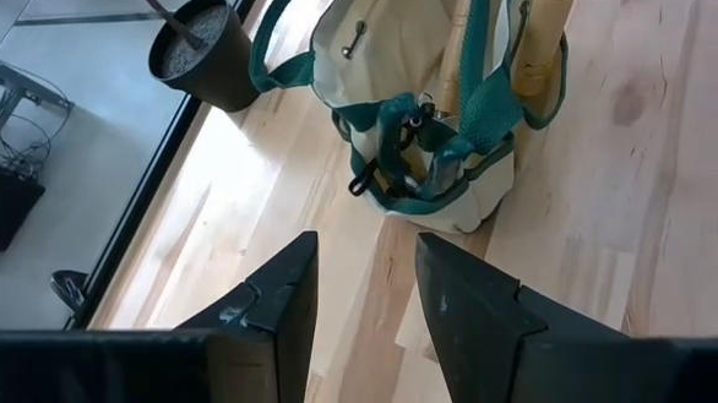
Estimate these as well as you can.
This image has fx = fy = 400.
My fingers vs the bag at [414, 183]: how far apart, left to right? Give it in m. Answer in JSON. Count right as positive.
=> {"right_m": 0.039}
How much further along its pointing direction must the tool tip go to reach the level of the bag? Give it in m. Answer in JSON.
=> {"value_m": 0.119}
